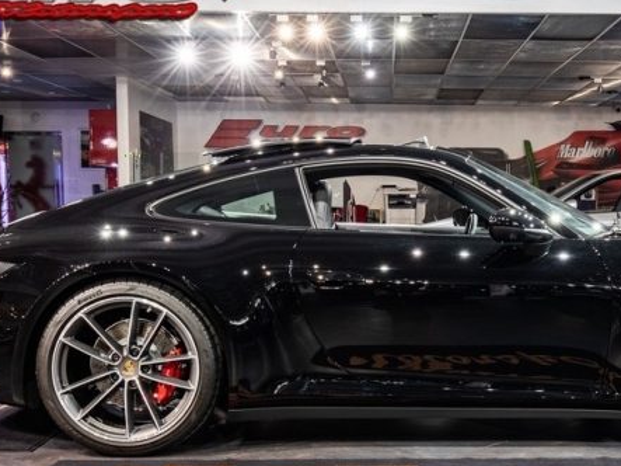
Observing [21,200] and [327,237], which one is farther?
[21,200]

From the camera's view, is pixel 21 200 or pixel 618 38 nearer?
pixel 618 38

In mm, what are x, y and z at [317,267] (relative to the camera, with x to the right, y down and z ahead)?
(28, 130, 3231)

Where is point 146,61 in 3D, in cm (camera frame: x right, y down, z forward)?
(-198, -209, 1096)

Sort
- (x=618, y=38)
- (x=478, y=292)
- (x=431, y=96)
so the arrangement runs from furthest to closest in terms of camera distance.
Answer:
1. (x=431, y=96)
2. (x=618, y=38)
3. (x=478, y=292)

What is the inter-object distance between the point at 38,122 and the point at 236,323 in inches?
560

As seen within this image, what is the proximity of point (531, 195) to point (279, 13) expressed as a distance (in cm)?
503

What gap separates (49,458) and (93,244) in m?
0.84

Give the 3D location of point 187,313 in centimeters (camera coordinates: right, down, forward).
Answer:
(-46, 30, 327)

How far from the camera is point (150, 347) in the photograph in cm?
331

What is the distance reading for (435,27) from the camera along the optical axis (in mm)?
8481

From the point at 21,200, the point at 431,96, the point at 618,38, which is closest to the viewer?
the point at 618,38

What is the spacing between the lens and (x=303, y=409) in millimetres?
3227

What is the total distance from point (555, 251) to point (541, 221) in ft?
0.47

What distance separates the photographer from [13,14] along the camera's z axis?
26.3 feet

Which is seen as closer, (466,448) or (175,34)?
(466,448)

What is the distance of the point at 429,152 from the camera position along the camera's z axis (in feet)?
11.2

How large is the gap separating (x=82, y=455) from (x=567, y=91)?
35.8ft

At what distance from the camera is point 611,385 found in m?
3.13

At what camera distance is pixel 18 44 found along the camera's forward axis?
10.2 metres

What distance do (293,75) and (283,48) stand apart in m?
1.90

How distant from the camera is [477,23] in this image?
8.18 meters

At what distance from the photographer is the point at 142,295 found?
10.8ft
